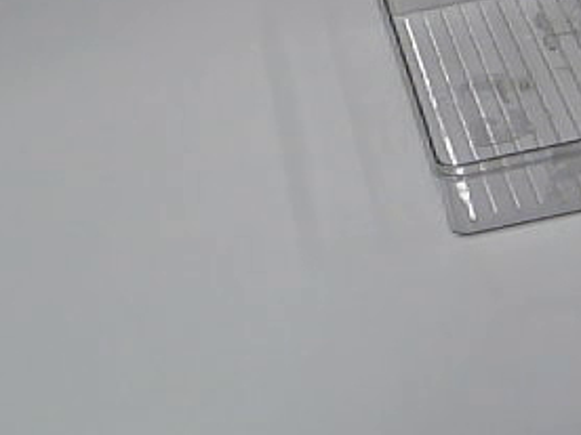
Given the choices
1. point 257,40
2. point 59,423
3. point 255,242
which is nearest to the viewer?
point 59,423

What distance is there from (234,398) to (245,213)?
4.14 inches

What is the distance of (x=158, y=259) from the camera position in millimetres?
491

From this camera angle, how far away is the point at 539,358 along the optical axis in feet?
1.375

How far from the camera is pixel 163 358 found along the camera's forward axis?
17.79 inches

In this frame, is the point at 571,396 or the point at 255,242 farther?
the point at 255,242

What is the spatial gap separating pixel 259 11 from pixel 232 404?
10.54 inches

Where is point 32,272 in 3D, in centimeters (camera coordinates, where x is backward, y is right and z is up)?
(-49.9, -11.7, -2.5)

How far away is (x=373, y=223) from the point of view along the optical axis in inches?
19.11

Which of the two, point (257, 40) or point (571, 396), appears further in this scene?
point (257, 40)

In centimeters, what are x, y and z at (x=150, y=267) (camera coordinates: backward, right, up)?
(-48.9, -6.3, -2.3)

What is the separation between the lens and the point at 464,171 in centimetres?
43.7

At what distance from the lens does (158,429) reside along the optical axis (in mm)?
427

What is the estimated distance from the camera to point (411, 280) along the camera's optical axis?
45.8 cm

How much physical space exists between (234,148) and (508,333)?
180mm

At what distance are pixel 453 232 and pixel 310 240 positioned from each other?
0.218ft

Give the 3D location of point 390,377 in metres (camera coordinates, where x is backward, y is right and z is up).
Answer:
(-0.425, 0.041, -0.066)

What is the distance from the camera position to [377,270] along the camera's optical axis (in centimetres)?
46.6

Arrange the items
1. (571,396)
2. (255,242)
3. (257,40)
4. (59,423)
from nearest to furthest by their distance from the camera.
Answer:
(571,396) → (59,423) → (255,242) → (257,40)

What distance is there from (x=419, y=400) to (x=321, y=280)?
79 mm

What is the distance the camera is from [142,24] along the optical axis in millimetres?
620

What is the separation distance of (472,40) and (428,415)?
240mm
